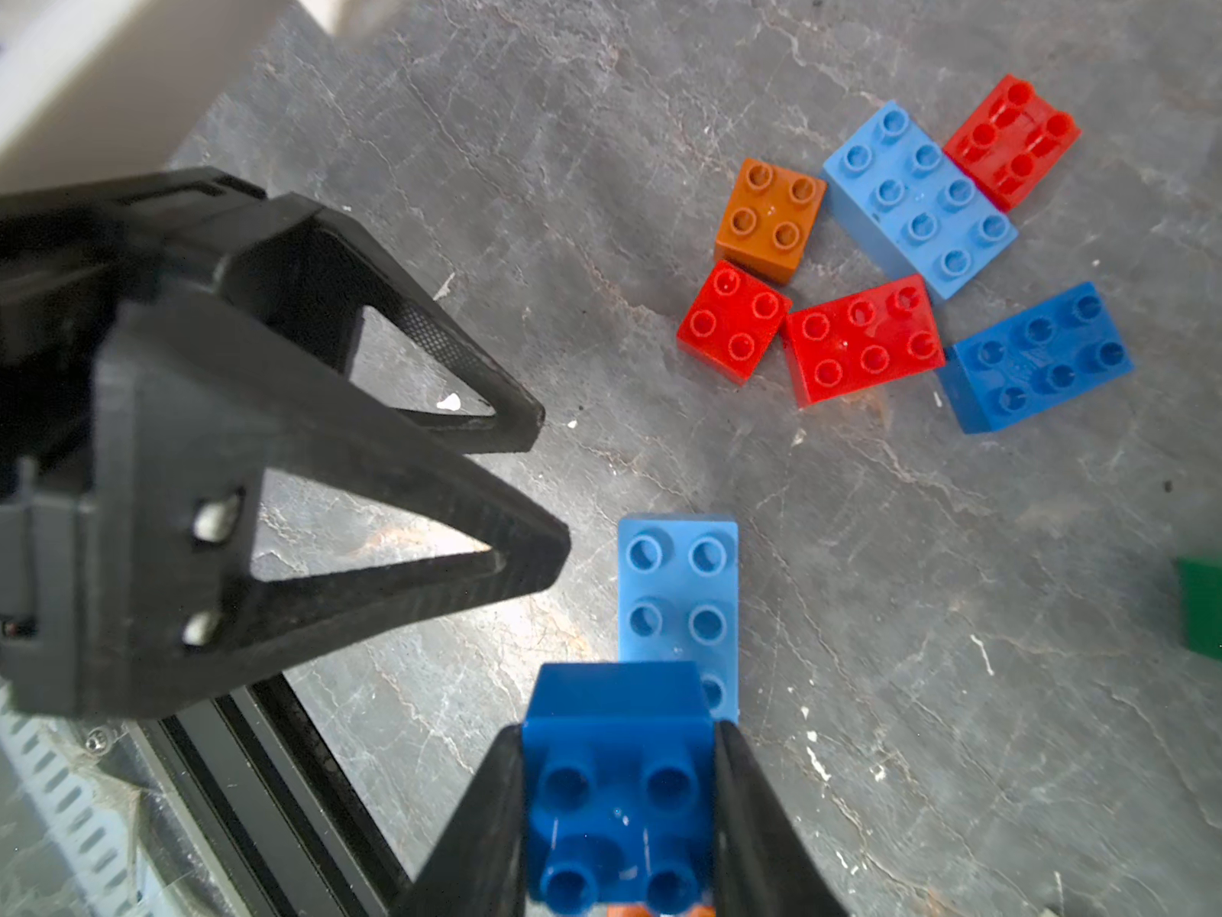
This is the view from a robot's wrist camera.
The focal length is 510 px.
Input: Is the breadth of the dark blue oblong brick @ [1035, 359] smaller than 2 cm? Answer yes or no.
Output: No
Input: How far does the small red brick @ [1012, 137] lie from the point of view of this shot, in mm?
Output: About 179 mm
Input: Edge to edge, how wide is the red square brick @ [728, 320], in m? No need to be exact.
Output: About 0.03 m
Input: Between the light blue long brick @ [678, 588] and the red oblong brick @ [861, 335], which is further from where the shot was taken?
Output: The red oblong brick
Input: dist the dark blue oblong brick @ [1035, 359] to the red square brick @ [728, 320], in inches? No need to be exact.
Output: About 4 in
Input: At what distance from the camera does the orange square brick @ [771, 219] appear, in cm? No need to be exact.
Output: About 19 cm
